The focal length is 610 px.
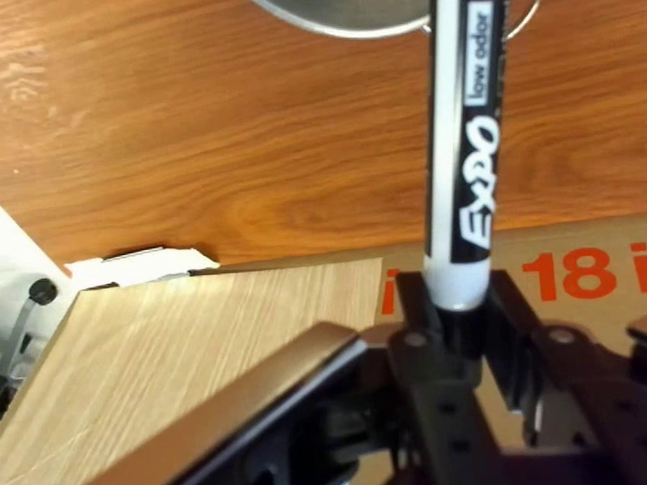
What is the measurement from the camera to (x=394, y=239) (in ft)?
1.130

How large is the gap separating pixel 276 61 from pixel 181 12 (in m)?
0.046

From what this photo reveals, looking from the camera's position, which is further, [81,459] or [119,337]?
[119,337]

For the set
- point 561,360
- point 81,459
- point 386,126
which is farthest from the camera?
point 81,459

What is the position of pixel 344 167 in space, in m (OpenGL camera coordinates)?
(0.011, 0.039, -0.315)

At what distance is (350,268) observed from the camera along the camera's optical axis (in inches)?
14.14

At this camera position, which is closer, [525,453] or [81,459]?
[525,453]

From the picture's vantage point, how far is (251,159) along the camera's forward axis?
32.4 cm

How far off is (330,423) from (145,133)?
0.816ft

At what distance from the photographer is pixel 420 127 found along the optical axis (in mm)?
287

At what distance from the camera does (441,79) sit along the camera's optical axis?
0.424 ft

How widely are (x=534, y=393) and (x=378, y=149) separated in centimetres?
19.1

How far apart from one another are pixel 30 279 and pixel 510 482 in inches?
80.72

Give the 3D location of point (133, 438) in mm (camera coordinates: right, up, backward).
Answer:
(-103, -107, -339)

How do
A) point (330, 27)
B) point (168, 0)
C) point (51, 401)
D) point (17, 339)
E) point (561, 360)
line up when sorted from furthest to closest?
point (17, 339) > point (51, 401) > point (168, 0) > point (330, 27) > point (561, 360)

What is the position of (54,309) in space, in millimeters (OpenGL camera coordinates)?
(-863, -216, -2014)

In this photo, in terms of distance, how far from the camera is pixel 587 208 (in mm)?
299

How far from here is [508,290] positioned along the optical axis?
0.498 feet

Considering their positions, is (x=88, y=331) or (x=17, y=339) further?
(x=17, y=339)

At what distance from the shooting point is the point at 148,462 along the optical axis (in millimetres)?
92

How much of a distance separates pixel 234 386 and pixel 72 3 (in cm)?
23.8

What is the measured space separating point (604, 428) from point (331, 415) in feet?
0.161

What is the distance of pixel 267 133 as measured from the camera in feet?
1.017
